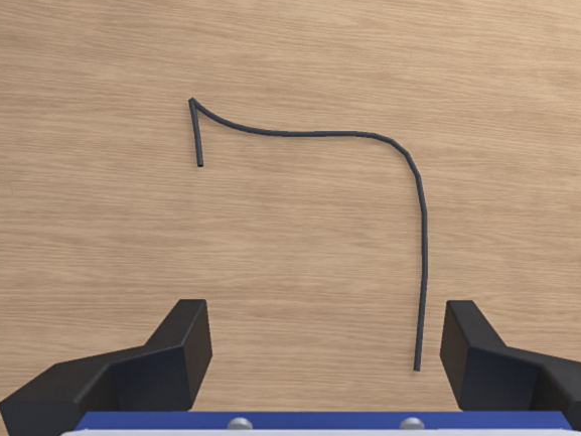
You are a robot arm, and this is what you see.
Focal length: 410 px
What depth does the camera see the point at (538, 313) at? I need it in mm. Approximately 330mm.
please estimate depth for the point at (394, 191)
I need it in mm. Approximately 356mm.
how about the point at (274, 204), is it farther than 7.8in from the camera Yes.
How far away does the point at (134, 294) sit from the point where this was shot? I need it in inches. Approximately 12.9in.
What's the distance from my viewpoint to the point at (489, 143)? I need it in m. Approximately 0.372m.
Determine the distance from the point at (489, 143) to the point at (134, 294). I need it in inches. Approximately 13.3in.
